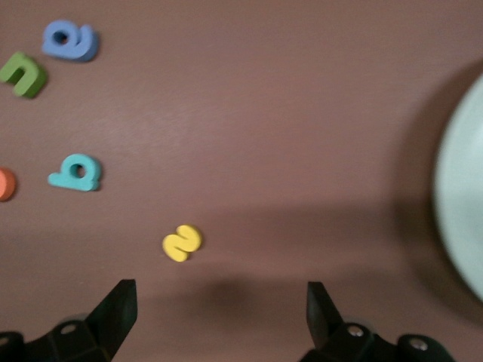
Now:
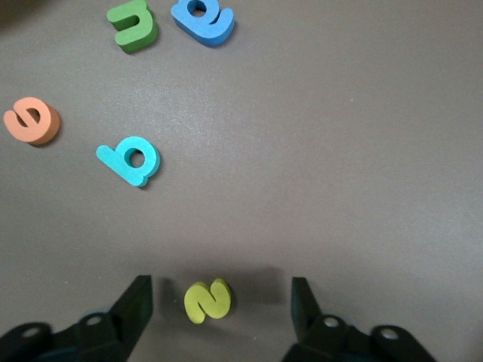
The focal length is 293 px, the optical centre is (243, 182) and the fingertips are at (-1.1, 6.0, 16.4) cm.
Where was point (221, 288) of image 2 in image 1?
[188, 229]
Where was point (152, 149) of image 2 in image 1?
[89, 158]
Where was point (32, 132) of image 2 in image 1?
out of view
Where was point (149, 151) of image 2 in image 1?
[86, 161]
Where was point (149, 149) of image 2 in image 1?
[86, 159]
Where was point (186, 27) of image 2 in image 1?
[61, 56]
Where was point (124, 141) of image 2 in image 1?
[64, 162]
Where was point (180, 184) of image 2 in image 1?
[122, 173]
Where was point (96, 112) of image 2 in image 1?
[34, 154]
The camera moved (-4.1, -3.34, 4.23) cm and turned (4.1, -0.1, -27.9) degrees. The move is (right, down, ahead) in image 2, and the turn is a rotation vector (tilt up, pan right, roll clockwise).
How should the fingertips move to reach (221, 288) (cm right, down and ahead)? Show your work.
Same point in image 1: (188, 229)
Lens distortion: small
Corrected for the turn = (188, 229) rotated by (-4.1, 0.1, 27.9) degrees = (167, 218)
Shift in y = 218 - 288 = -70 px
Pixels from centre = 218 - 182 = 36 px
Depth = (focal length · move down - pixels from centre · move ahead) / shift = (293 · (-3.34) - 36 · 4.23) / (-70) = (-978.62 - 152.28) / (-70) = -1130.9 / (-70) = 16.2 cm
Right of the camera = (x - centre x) · depth / focal length = (221 - 243) · 16.2 / 293 = -1.2 cm
Down from the camera = (y - centre y) · depth / focal length = (288 - 182) · 16.2 / 293 = 5.9 cm
From the fingertips = (right, down, depth) - fingertips = (-1.2, 5.9, 16.2) - (-1.1, 6.0, 16.4) = (-0.1, -0.1, -0.2) cm
If I closed now, would that point be between the fingertips? yes
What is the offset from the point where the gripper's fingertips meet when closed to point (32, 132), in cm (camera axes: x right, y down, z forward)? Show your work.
Same point in image 1: out of view, so can't triangulate
Depth ≈ 16.3 cm
Right of the camera ≈ -11.9 cm
Down from the camera ≈ -2.8 cm
From the fingertips = (right, down, depth) - fingertips = (-11.9, -2.8, 16.3) - (-1.1, 6.0, 16.4) = (-10.8, -8.8, -0.1) cm
If I closed now, would that point be between the fingertips? no
